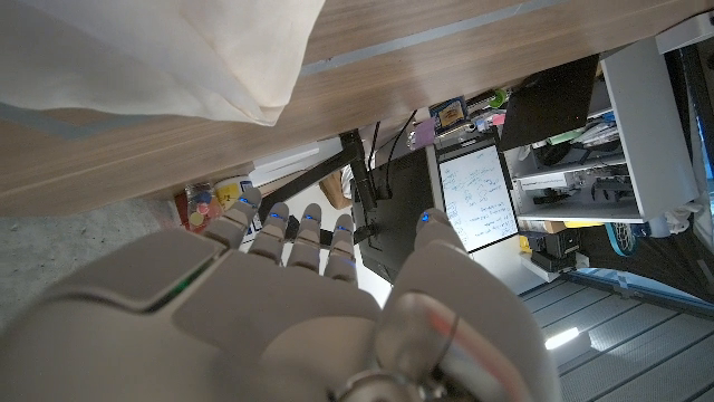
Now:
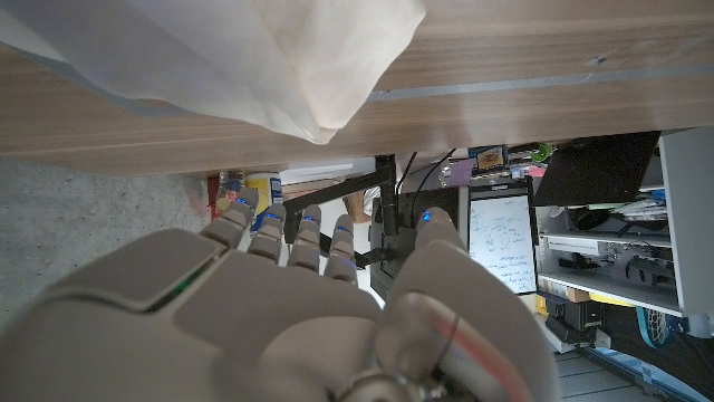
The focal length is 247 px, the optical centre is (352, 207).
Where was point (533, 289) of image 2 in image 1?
[515, 231]
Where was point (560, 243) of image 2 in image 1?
[532, 183]
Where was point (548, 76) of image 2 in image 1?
[481, 14]
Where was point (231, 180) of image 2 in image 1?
[199, 193]
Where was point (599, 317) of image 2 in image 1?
[576, 241]
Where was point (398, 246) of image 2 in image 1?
[381, 219]
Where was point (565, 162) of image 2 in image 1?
[521, 103]
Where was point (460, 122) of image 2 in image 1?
[411, 80]
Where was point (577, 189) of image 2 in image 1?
[537, 126]
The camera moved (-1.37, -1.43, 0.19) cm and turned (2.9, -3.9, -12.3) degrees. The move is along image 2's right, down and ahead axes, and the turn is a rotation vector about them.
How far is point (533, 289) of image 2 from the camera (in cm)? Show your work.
Match in image 1: (515, 231)
Lens distortion: small
Without the rotation = (515, 231) rotated by (-2.9, 3.9, 12.3) degrees = (531, 283)
Disparity in y = 283 - 289 = -6 px, too small to triangulate
Depth by eye ≈ 217.5 cm
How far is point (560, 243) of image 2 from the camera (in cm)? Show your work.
Match in image 1: (532, 183)
Lens distortion: small
Without the rotation = (532, 183) rotated by (-2.9, 3.9, 12.3) degrees = (559, 237)
Disparity in y = 237 - 243 = -6 px, too small to triangulate
Depth by eye ≈ 210.5 cm
